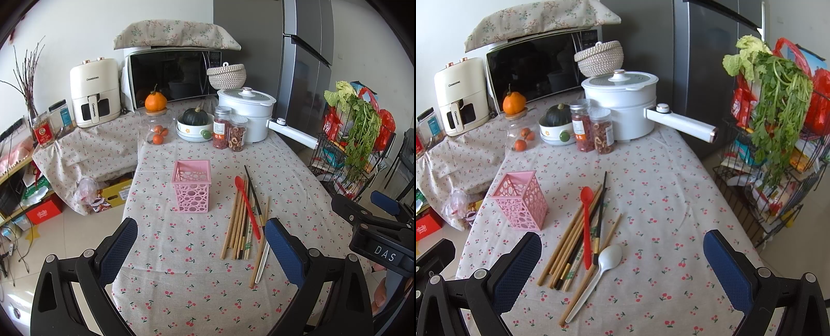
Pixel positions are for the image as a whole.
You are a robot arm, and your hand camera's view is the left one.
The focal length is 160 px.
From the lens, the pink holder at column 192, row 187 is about 31.4 centimeters away.
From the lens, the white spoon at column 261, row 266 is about 25.3 centimeters away.
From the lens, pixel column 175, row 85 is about 63.1 centimeters away.
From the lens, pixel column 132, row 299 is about 19.5 centimeters away.
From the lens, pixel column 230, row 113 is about 49.8 centimeters away.
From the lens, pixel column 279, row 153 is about 56.9 centimeters away.
